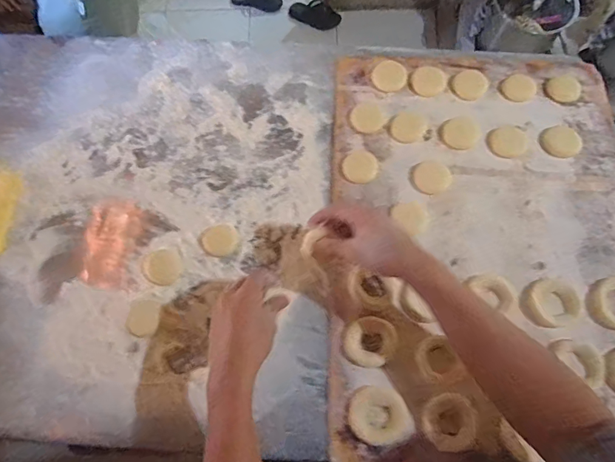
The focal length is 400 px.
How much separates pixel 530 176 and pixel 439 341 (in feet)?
0.947

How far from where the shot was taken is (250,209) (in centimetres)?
60.5

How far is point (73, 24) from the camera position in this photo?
919 mm

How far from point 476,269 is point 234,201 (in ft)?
1.179

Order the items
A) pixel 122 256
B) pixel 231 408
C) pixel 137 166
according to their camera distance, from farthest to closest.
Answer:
pixel 137 166 > pixel 122 256 > pixel 231 408

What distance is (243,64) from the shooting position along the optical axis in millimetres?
676

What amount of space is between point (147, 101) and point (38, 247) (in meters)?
0.286

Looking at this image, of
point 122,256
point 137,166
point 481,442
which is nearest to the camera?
point 481,442

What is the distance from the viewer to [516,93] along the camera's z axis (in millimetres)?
653

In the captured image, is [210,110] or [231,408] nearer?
[231,408]

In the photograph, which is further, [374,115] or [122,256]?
[374,115]

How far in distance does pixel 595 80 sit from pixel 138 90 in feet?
2.445

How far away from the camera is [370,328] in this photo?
1.764 ft

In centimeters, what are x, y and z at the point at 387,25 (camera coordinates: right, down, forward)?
(35.1, -90.8, 180.7)

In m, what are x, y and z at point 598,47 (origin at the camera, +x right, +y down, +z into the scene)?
(1.043, -0.657, 1.505)

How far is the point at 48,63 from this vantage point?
0.681 m

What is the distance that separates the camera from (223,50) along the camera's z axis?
68.5 cm

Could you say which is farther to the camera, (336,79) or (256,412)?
(336,79)

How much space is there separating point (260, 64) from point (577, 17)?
1360mm

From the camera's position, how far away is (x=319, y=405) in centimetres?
51.2

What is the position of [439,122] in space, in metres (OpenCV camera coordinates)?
(0.204, -0.168, 0.637)

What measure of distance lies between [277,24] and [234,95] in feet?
4.410

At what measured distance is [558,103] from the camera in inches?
25.96
